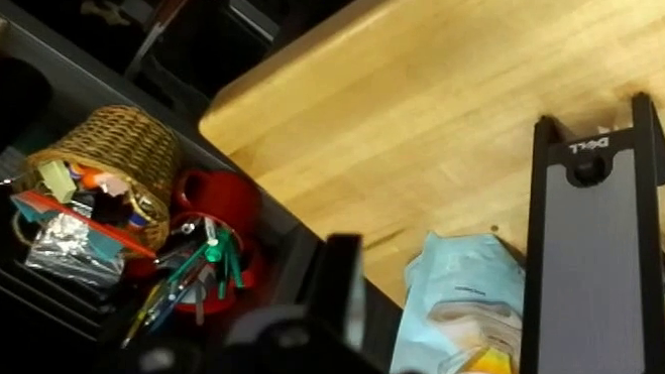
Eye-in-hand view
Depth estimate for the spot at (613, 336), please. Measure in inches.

11.8 in.

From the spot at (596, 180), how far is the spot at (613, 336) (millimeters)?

87 mm.

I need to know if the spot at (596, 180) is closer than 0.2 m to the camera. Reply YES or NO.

NO.

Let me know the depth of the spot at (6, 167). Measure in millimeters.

989 mm.

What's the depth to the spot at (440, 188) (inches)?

18.7 in.

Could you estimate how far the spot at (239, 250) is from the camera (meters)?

0.937 m.

